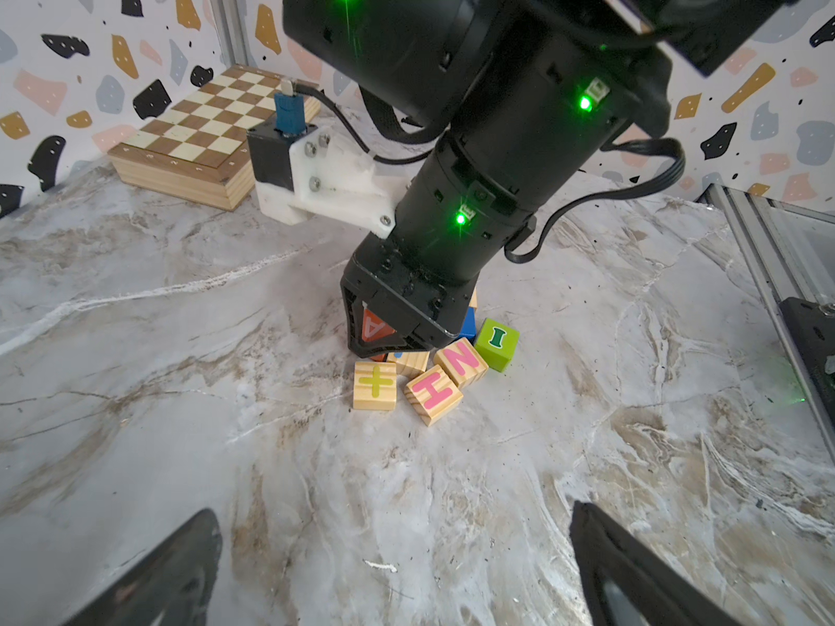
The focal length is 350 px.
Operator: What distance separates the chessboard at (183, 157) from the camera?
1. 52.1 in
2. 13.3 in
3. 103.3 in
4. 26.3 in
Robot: 2.
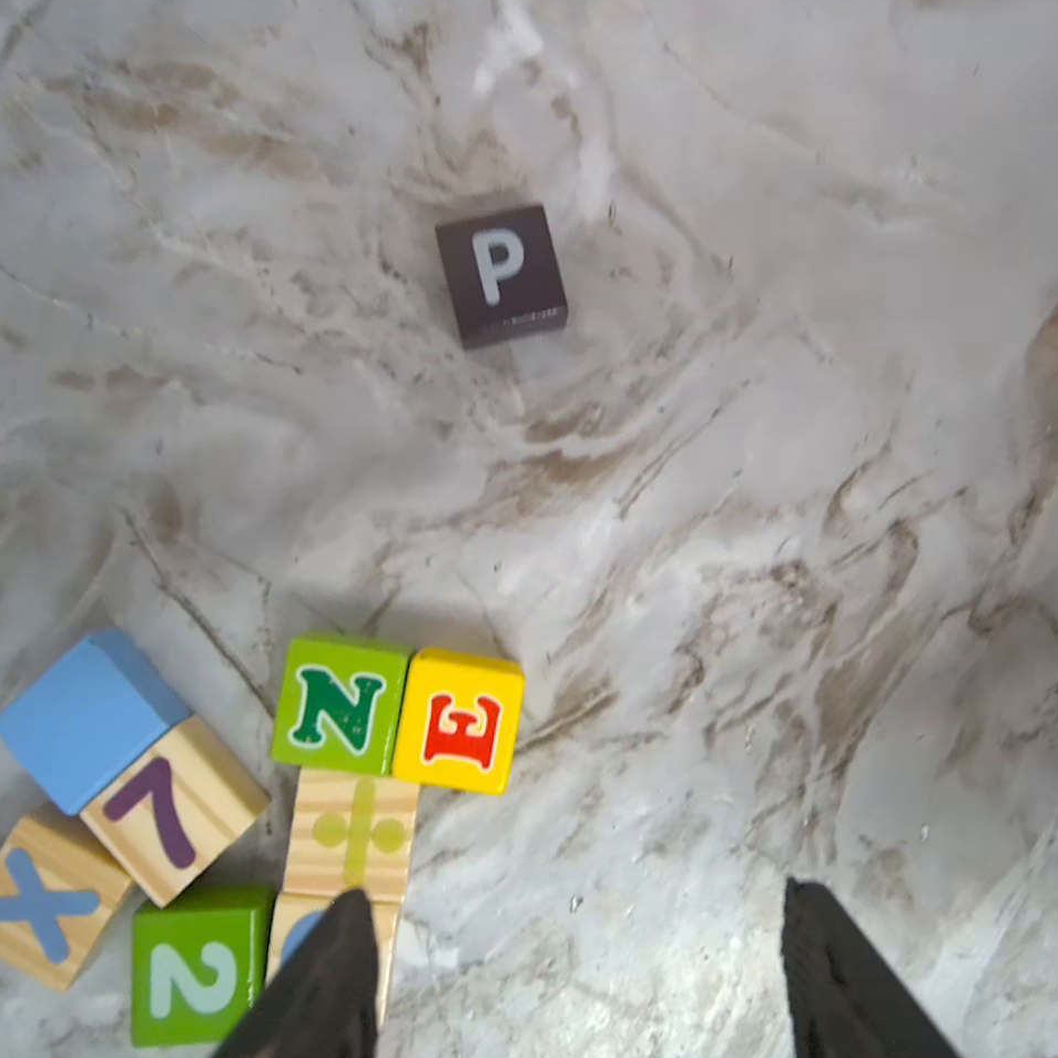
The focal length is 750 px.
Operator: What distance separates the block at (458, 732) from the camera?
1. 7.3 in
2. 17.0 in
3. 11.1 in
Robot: 1.
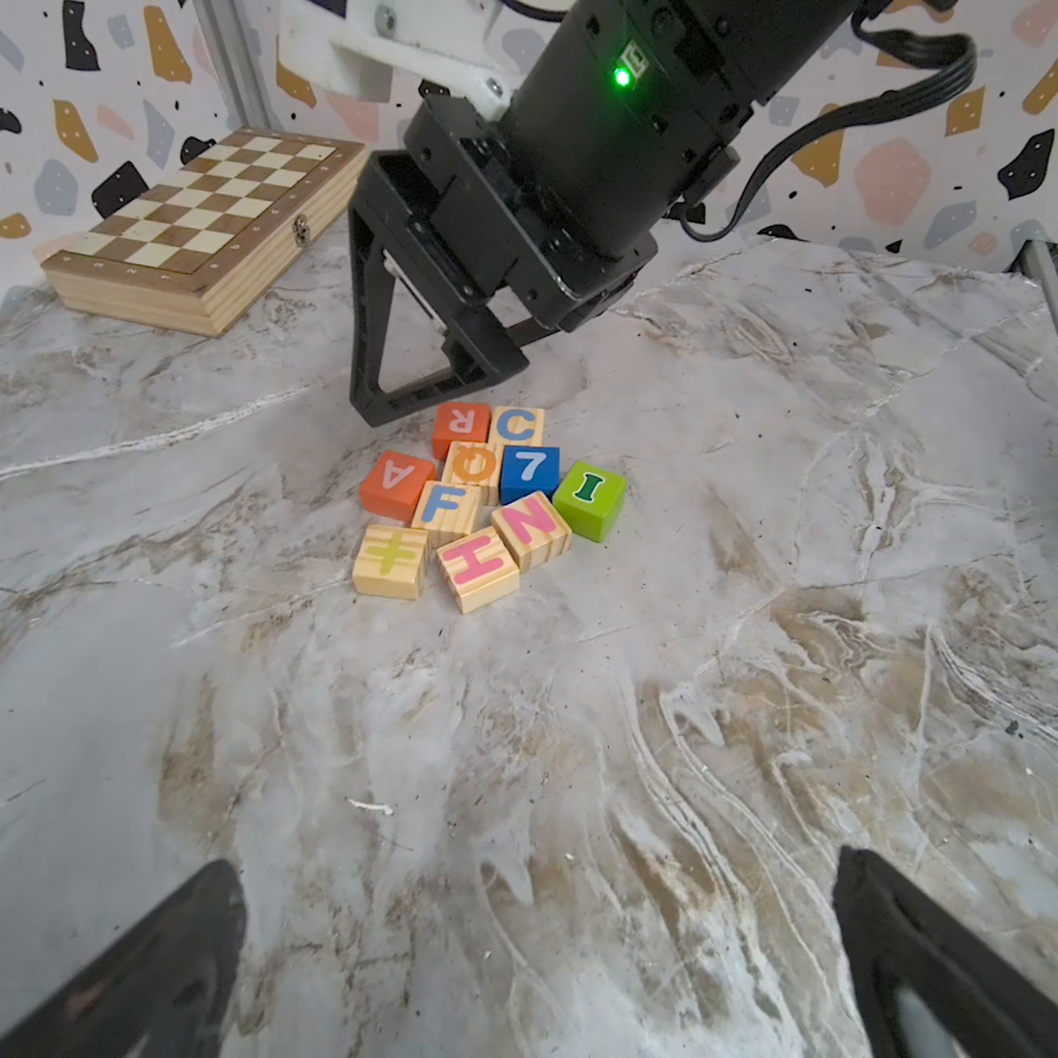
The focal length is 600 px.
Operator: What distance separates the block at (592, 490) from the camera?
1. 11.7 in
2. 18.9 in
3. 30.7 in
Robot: 1.
